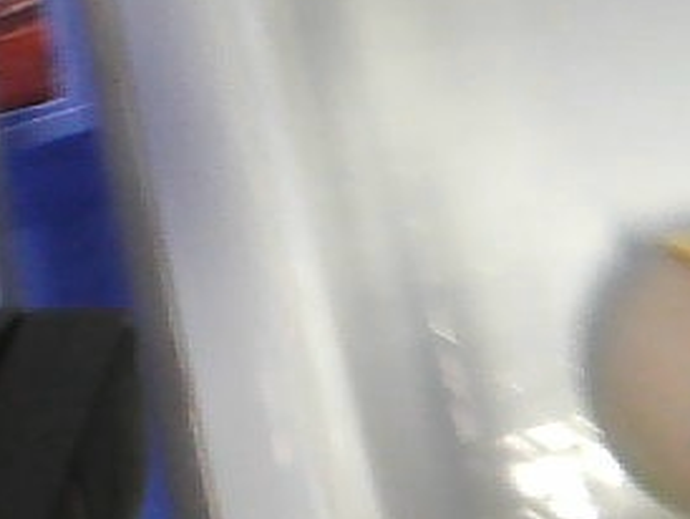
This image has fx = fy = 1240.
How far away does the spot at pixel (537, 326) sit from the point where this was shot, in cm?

36.6 centimetres.

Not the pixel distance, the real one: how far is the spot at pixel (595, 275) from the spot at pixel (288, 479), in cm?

21.0 centimetres.

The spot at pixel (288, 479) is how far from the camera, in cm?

18.1 centimetres.

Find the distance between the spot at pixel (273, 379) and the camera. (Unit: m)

0.184 metres.

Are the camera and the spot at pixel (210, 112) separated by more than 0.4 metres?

No.

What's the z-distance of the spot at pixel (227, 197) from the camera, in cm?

18.9 centimetres.

